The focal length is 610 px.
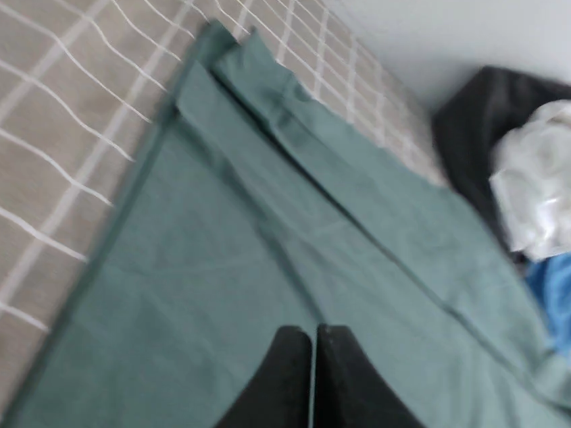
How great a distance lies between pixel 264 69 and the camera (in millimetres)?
489

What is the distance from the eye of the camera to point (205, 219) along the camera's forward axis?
1.142 ft

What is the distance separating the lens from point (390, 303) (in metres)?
0.458

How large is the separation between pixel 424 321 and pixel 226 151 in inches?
8.46

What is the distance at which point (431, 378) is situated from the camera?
0.448 meters

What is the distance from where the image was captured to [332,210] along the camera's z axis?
0.466 meters

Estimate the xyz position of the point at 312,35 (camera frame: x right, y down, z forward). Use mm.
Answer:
(28, -187, 639)

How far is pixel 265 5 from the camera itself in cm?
59.0

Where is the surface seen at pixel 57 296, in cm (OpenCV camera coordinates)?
(-9.3, 3.4, 25.3)

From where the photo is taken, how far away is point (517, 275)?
674mm

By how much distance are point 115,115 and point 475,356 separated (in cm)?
36.5

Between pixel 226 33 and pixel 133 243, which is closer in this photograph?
pixel 133 243

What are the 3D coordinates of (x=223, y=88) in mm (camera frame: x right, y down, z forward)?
(-45, -91, 444)

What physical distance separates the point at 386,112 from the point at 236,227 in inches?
14.86

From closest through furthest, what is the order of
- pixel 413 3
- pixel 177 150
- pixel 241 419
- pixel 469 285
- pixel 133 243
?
pixel 241 419 < pixel 133 243 < pixel 177 150 < pixel 469 285 < pixel 413 3

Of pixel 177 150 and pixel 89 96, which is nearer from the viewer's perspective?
pixel 89 96

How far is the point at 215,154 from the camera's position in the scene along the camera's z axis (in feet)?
1.275

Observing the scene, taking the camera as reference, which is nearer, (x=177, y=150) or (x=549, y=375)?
(x=177, y=150)

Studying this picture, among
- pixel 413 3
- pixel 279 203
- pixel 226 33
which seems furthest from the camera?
pixel 413 3

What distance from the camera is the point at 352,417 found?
81mm

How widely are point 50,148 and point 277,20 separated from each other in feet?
1.153

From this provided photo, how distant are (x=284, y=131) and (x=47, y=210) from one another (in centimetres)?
22.6

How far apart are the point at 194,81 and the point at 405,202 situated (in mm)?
247
